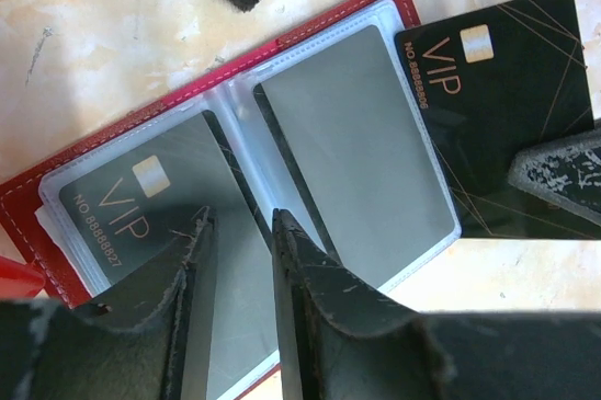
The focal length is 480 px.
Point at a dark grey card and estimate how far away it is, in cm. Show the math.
Pixel: (332, 102)
Endpoints: (313, 55), (411, 262)
Span in pixels = √((411 - 313)² + (262 - 55)²) = 229 px
Actual span ≈ 8.6 cm
Distance from the camera = focal length × actual span / span in pixels = 480 × 8.6 / 229 = 18.0 cm
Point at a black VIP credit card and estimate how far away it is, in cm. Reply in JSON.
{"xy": [491, 60], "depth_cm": 15.4}
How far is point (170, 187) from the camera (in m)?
0.148
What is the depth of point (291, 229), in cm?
12.5
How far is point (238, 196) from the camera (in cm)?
15.6
